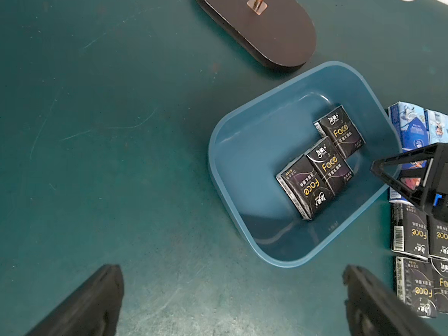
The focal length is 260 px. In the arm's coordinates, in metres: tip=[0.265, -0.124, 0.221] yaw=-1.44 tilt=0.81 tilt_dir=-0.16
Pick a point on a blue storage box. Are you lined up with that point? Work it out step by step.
Blue storage box: pixel (264, 133)
Going straight down, the gripper lands at: (180, 243)
Offset right in the picture ≈ 0.104 m
Offset up in the picture ≈ 0.131 m
Picture right, in the arm's axes = (cos(yaw), sin(yaw)) = (cos(-1.44), sin(-1.44)) = (0.130, -0.991)
Picture up, in the arm's axes = (-sin(yaw), cos(yaw)) = (0.991, 0.130)
Move = offset right * picture right + offset up * picture up = 0.104 * (0.130, -0.991) + 0.131 * (0.991, 0.130) = (0.143, -0.086) m
Goal = tip + move = (0.265, -0.124) + (0.143, -0.086) = (0.408, -0.210) m
Distance to move = sqrt(0.143^2 + (-0.086)^2) = 0.167 m
Lined up (within 0.02 m)? 0.167 >= 0.02, so no
